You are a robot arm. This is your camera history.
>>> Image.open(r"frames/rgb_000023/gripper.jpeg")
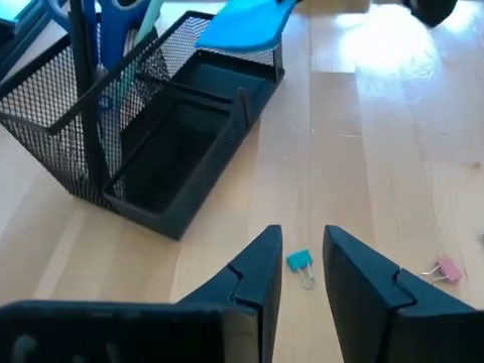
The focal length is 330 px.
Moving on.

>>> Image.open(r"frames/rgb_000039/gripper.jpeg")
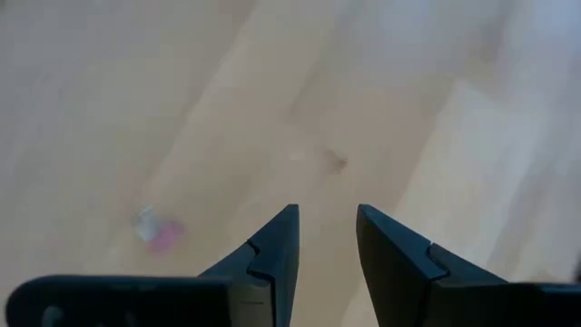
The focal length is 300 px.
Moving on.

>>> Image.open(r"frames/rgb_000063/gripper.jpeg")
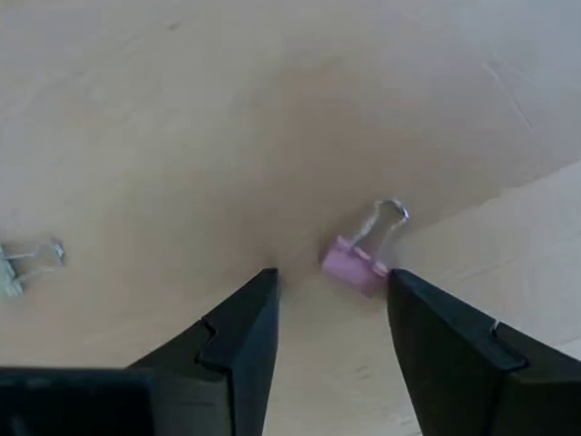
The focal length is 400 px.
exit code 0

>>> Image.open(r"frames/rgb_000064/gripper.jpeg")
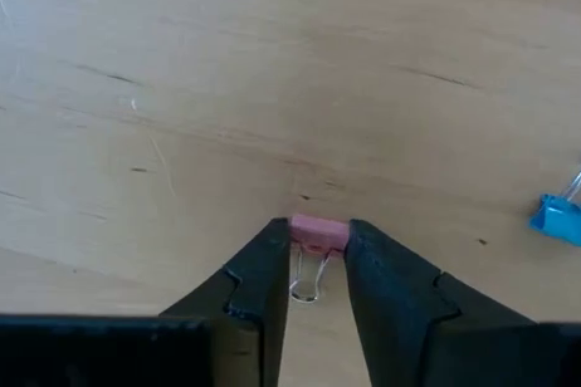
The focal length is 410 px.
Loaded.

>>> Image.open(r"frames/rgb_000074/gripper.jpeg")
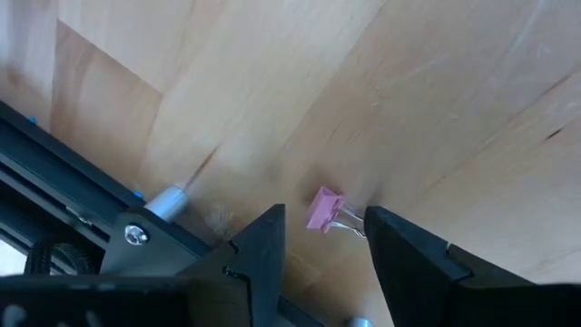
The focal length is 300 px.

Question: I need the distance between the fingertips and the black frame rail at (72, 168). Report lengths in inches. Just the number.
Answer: 4.3

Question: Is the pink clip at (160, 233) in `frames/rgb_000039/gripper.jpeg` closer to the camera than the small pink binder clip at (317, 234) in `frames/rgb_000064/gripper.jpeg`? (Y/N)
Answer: N.

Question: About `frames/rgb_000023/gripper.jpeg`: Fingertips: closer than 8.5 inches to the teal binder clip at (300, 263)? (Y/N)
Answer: Y.

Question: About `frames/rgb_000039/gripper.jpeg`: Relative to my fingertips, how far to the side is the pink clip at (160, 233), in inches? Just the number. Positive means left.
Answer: 3.2

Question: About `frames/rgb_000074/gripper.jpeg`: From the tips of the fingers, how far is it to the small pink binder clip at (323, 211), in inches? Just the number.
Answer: 0.3

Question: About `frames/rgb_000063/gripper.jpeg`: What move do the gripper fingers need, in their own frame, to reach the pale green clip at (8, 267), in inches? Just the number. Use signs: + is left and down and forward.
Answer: [3.5, -0.1, 0.1]

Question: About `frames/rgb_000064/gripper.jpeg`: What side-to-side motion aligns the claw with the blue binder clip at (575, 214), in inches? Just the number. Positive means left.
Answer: -2.3

